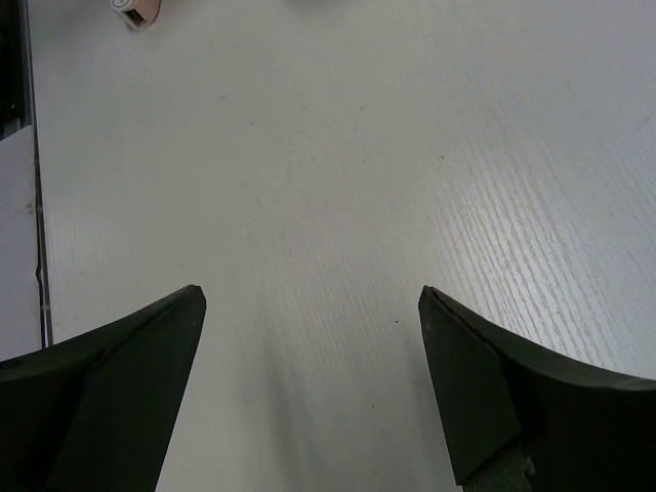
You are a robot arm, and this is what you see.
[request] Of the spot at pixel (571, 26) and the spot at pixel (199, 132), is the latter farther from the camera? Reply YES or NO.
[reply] YES
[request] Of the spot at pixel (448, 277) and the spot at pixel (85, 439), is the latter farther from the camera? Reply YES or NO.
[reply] NO
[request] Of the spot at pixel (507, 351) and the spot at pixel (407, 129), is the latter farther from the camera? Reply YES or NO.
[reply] YES
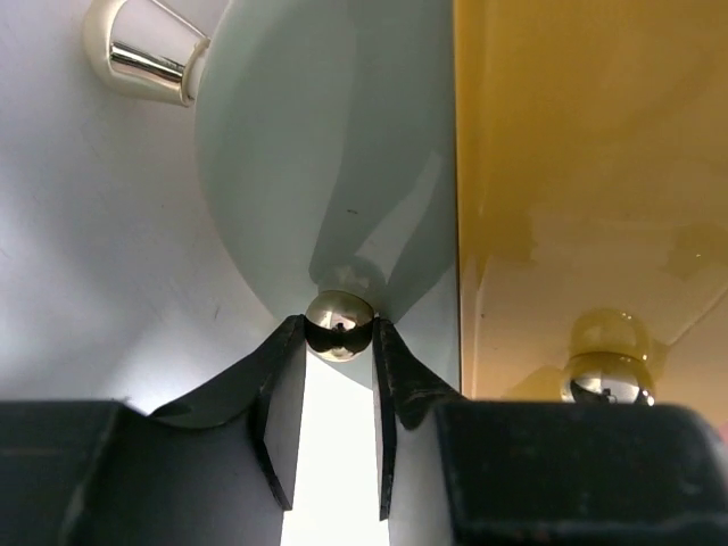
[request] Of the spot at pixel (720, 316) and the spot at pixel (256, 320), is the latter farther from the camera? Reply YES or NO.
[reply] YES
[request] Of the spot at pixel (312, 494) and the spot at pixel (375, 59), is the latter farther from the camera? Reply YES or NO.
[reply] NO
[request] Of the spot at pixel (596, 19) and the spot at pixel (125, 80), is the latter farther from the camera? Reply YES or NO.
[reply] YES
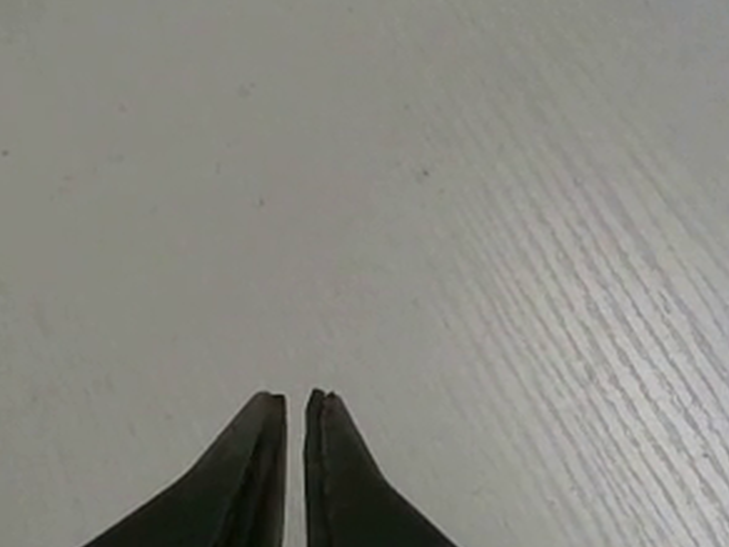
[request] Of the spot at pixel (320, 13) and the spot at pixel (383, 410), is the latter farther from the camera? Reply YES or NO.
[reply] NO
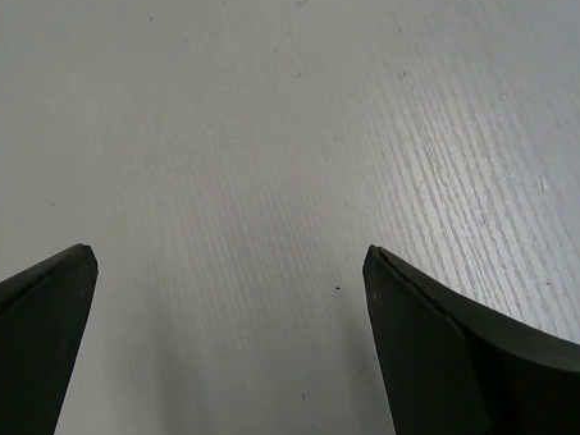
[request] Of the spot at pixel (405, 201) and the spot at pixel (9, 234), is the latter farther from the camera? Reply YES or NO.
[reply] YES
